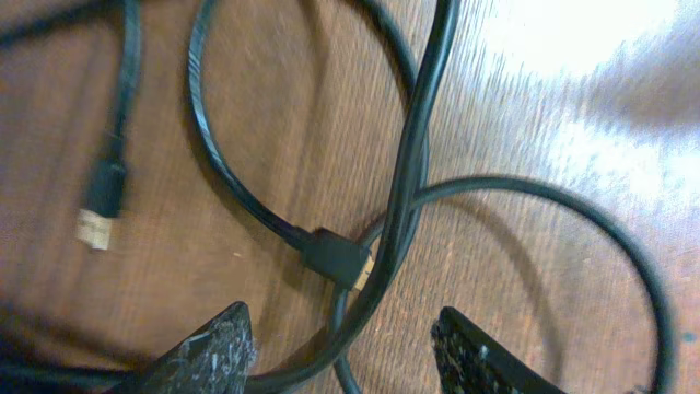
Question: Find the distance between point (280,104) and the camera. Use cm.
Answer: 13.9

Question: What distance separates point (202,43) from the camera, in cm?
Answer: 13.9

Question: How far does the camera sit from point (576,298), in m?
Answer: 0.138

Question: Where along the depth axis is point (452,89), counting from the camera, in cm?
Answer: 14.2

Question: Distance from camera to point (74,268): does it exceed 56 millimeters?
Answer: yep

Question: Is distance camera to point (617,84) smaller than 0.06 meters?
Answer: nope

